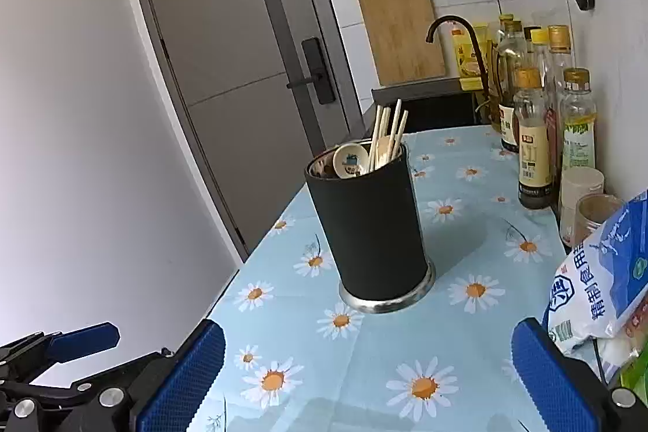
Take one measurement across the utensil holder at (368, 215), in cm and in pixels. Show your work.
True span ~ 9.8 cm
Edges: (326, 239), (418, 218)
Span in the image = sqrt((418 - 326)**2 + (239 - 218)**2) = 94 px
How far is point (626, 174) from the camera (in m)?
0.320
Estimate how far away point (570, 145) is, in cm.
37.8
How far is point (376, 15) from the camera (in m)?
1.131
